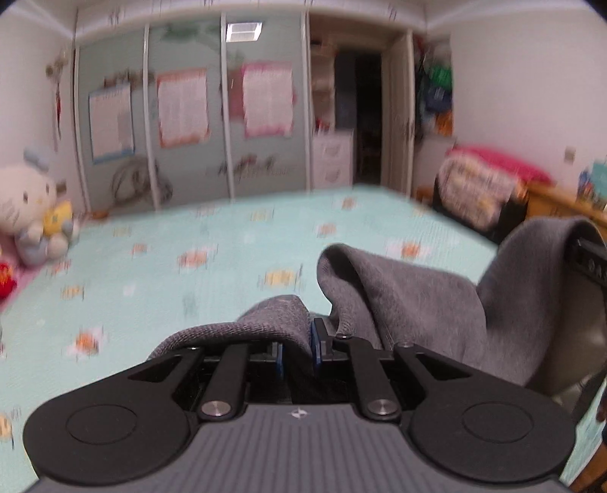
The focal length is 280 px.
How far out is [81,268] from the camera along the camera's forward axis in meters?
0.866

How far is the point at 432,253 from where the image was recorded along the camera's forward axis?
89.8 centimetres

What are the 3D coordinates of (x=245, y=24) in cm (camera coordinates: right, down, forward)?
(-46.5, -196.2, 173.4)

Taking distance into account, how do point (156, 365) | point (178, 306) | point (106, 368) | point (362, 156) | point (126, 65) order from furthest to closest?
1. point (362, 156)
2. point (126, 65)
3. point (178, 306)
4. point (106, 368)
5. point (156, 365)

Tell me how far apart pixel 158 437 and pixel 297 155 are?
2.501m

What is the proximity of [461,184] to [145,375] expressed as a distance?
183.8cm

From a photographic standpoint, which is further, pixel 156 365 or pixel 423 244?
pixel 423 244

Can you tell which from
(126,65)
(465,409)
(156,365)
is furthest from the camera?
(126,65)

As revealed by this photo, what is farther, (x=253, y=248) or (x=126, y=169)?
(x=126, y=169)

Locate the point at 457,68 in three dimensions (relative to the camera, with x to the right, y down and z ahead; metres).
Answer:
(1.429, -1.723, 1.844)

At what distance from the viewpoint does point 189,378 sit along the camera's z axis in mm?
77

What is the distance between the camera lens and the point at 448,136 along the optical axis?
224.5 cm

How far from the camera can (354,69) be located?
276.1 cm

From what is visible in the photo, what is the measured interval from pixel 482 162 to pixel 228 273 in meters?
1.565

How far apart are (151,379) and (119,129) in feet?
8.395

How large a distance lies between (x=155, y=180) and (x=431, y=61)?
9.418 feet

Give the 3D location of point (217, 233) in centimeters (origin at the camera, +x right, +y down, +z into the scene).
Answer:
(-34.3, -9.8, 112.0)

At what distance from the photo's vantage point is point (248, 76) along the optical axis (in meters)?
1.967

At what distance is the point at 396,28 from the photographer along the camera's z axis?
198.3 centimetres

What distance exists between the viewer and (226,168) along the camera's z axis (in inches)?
88.96

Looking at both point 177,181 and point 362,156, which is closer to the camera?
point 177,181

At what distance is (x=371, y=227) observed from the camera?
44.01 inches

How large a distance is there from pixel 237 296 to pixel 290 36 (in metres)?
2.302
